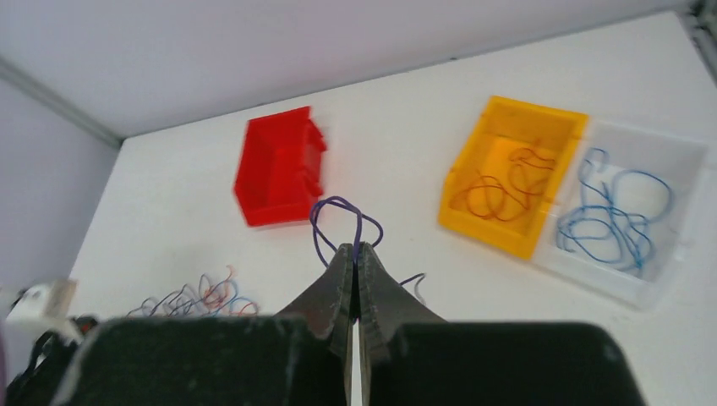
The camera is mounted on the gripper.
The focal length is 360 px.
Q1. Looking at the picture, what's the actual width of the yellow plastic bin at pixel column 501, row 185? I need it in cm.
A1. Roughly 11.9 cm.

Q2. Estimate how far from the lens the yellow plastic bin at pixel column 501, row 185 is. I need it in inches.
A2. The depth is 19.5 in.

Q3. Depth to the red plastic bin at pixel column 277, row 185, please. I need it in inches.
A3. About 24.9 in.

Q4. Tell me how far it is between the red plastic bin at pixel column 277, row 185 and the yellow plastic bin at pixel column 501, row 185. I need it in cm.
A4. Roughly 36.3 cm in a straight line.

